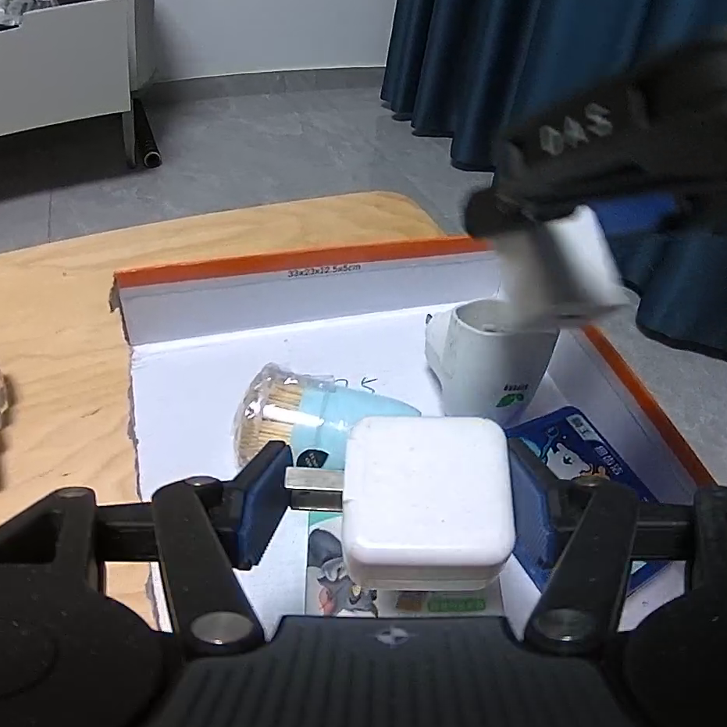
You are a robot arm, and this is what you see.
- Does the white cup at (490,362) fall inside the left half of the frame?
= no
- Does the square white charger at (427,503) fail to be farther from the lens than the white cup at (490,362)?
= yes
